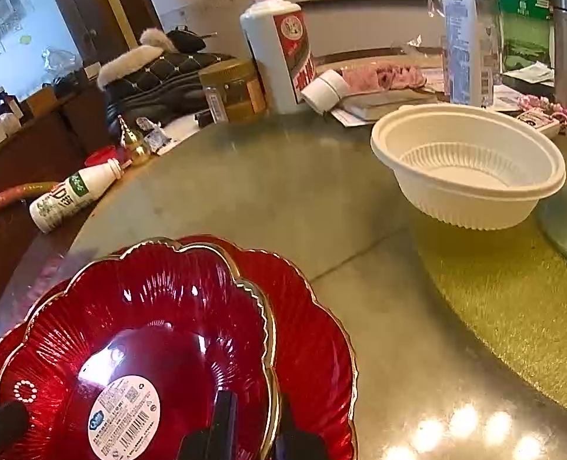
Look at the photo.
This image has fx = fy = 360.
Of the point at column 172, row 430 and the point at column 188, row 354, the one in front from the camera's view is the point at column 172, row 430.
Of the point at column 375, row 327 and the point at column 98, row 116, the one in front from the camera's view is the point at column 375, row 327.
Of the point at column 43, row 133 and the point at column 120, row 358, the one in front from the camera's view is the point at column 120, row 358.
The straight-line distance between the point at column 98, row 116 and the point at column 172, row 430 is 55.8 inches.
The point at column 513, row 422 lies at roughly 5.7 inches from the camera.
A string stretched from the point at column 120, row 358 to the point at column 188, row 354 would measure 1.6 inches.
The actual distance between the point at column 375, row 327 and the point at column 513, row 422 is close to 4.1 inches.
